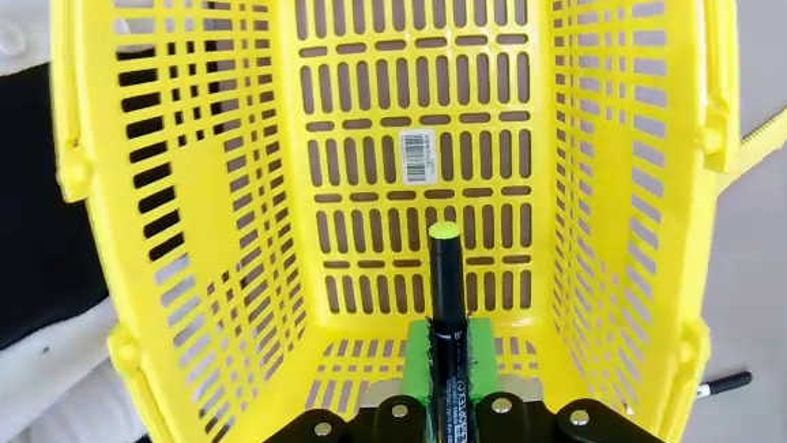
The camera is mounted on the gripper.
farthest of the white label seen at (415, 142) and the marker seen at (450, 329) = white label
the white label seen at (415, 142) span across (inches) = 1
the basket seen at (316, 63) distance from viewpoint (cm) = 33
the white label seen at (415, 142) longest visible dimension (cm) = 4
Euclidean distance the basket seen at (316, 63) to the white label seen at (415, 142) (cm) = 9
